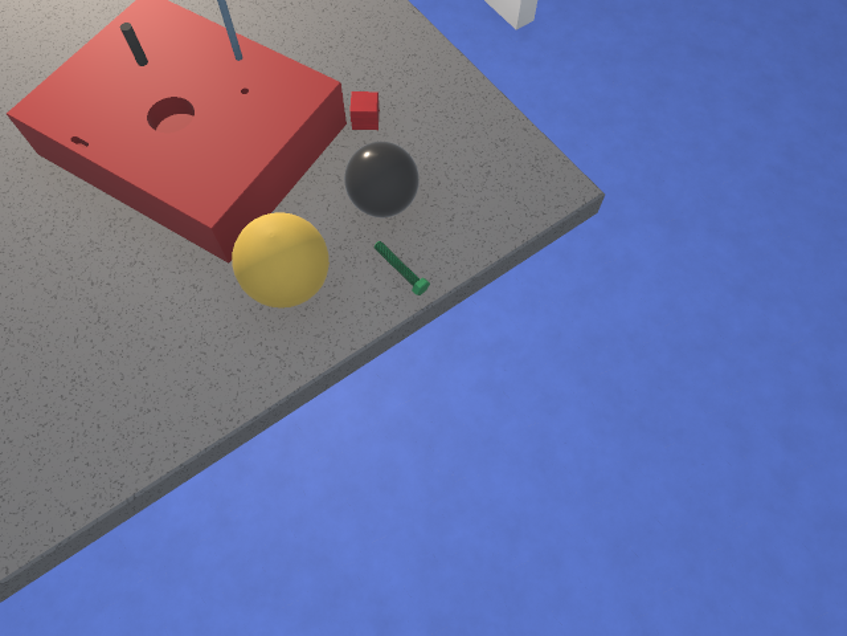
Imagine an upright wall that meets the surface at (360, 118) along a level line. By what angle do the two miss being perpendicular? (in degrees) 89
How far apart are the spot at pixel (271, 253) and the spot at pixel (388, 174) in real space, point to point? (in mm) 105
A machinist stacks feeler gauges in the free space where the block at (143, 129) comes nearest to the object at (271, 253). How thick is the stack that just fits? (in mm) 16
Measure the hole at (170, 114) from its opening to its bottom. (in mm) 18
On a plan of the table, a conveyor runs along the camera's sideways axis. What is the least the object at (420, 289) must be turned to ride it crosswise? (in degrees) 43
